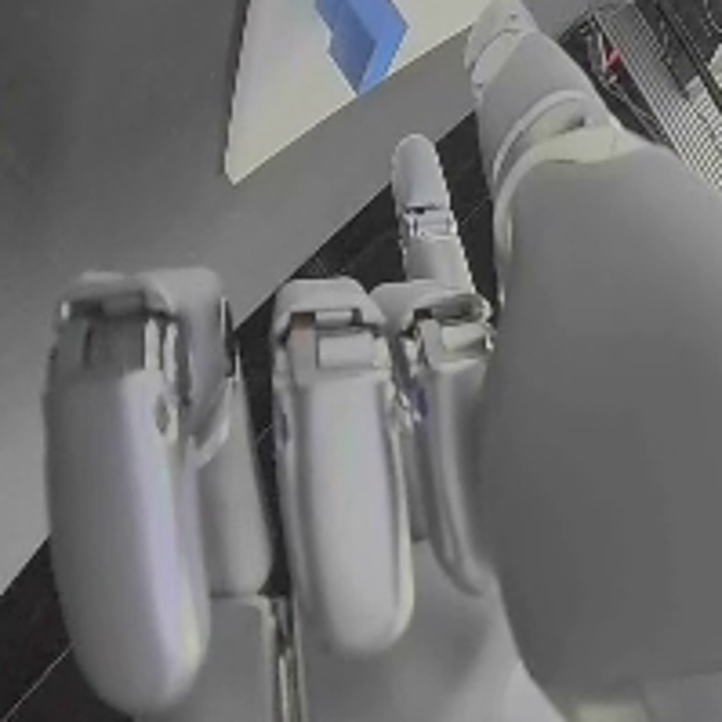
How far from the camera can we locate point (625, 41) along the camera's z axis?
0.919 m

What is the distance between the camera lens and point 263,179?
0.777 feet

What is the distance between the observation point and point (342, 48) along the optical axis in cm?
13.2

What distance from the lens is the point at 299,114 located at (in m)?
0.196

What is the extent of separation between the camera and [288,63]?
154 millimetres

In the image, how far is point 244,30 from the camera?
0.419 ft

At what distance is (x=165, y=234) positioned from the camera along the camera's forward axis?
195mm

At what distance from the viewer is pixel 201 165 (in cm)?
17.6

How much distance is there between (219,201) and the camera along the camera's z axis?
21.5cm
